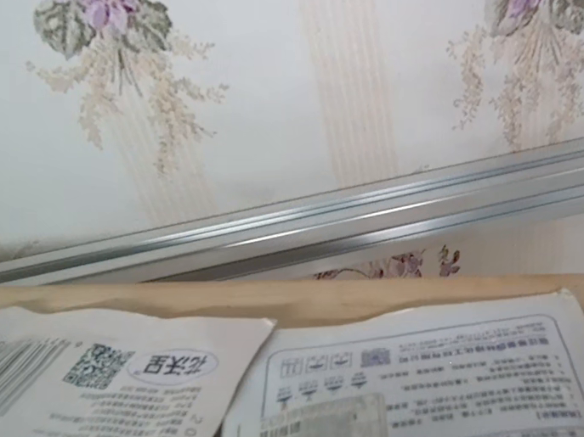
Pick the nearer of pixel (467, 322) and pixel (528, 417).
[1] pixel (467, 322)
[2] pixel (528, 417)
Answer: 2
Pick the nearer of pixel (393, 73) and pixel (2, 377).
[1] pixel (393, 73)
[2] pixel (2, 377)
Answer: 2
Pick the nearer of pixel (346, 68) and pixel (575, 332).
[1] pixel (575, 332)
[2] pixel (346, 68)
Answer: 1
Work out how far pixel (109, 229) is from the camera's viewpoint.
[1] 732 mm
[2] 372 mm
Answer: 2
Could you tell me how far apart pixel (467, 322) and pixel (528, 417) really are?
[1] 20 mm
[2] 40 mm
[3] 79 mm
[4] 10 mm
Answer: 2
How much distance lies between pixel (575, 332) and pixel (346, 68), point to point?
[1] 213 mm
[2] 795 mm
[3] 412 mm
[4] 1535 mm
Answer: 1
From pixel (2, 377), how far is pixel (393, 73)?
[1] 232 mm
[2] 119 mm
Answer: 1
